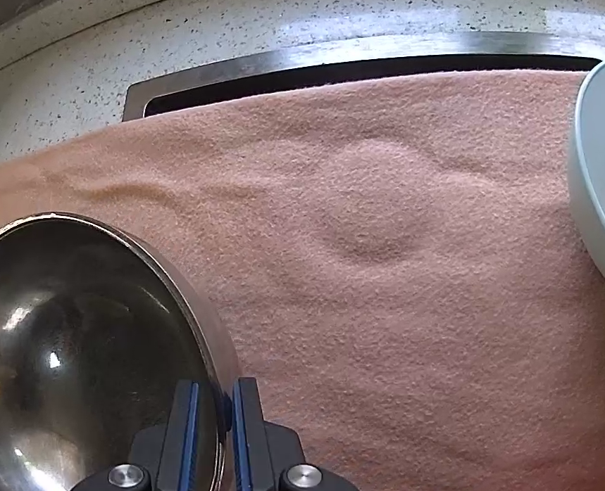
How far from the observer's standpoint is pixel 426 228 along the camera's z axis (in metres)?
0.194

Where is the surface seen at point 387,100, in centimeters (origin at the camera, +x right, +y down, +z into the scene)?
(4.6, -7.5, 21.6)

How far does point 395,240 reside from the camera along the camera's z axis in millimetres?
195

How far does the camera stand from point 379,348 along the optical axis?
182 mm

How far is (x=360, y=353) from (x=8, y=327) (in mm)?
158

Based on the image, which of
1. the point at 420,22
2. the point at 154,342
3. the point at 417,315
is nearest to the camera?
the point at 154,342

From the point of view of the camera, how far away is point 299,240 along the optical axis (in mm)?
205

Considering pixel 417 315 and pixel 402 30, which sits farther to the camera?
pixel 402 30

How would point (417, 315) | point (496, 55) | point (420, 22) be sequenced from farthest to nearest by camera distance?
point (420, 22), point (496, 55), point (417, 315)

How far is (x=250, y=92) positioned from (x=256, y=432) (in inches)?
9.30

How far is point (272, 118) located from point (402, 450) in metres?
0.175

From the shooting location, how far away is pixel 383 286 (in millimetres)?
190

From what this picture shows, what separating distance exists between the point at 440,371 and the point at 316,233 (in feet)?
0.277

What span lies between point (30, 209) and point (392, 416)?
0.259 m

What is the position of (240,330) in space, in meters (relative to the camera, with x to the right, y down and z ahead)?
(-0.028, 0.039, 0.198)

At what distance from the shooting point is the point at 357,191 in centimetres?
20.6

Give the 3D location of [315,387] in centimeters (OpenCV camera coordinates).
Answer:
(0.7, 6.1, 18.3)

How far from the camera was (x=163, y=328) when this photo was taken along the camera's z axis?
0.532 feet

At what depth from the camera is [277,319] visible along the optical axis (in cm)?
19.6

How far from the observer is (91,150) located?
0.836ft

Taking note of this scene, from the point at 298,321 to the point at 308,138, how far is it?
94mm

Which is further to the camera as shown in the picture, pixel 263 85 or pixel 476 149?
pixel 263 85

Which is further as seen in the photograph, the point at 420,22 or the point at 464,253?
the point at 420,22
